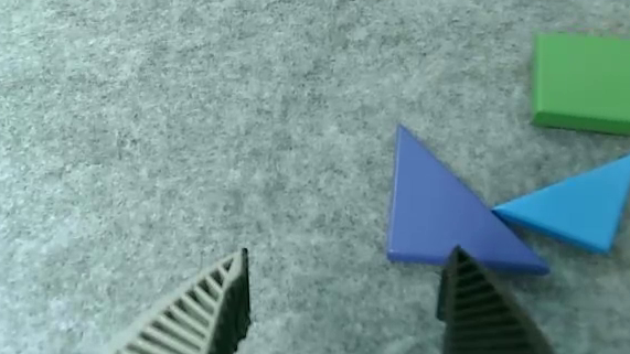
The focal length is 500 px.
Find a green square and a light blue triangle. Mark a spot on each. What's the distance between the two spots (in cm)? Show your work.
Green square: pixel (593, 81), depth: about 14.8 cm
Light blue triangle: pixel (579, 204), depth: about 13.5 cm
Gap across the image: about 3.7 cm
Depth gap = 14.8 - 13.5 = 1.3 cm
Straight-line distance = sqrt(gap across the image^2 + depth gap^2) = sqrt(3.7^2 + 1.3^2) = 3.9 cm
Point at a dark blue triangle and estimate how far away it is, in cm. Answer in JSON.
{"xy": [436, 212], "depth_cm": 14.0}
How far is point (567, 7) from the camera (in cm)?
16.8
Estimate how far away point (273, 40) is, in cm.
18.2
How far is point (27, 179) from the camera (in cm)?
18.3
